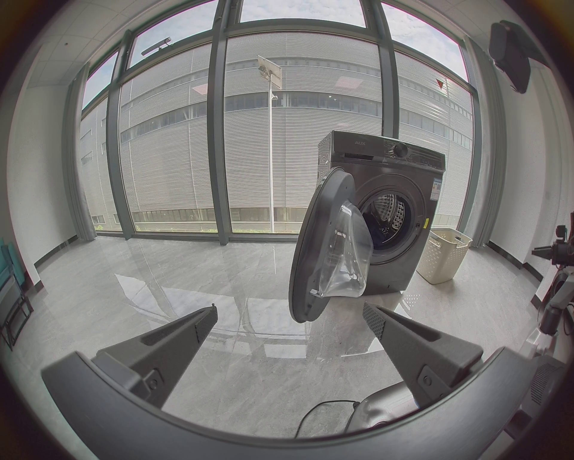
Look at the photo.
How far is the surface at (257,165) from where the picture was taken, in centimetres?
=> Approx. 126.7 centimetres.
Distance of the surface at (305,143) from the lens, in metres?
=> Approx. 1.181 metres.
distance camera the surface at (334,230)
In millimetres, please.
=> Approx. 320 millimetres.
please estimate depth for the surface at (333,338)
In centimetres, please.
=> Approx. 60.0 centimetres.
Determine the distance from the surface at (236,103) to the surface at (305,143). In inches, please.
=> Approx. 27.3 inches.
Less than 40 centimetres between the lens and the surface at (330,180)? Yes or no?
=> Yes.
